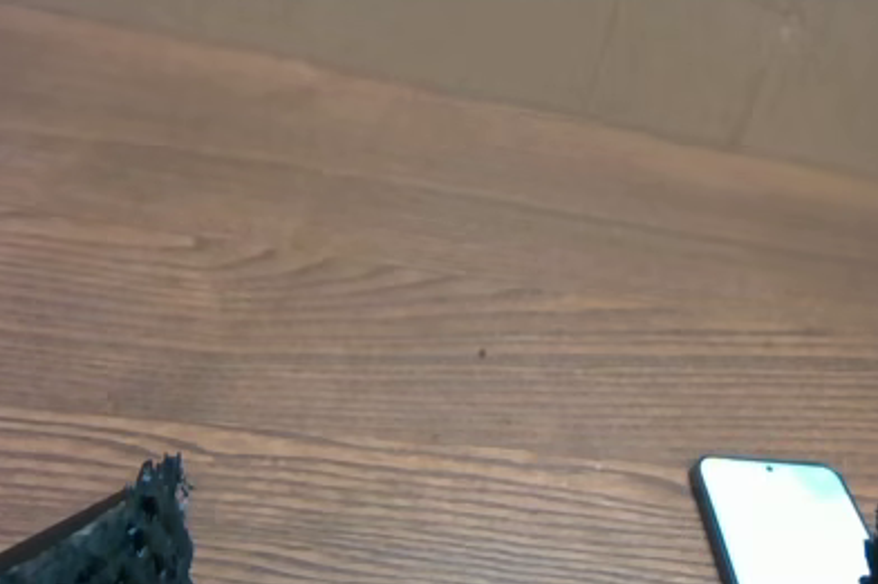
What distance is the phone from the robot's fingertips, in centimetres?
around 25.6 centimetres
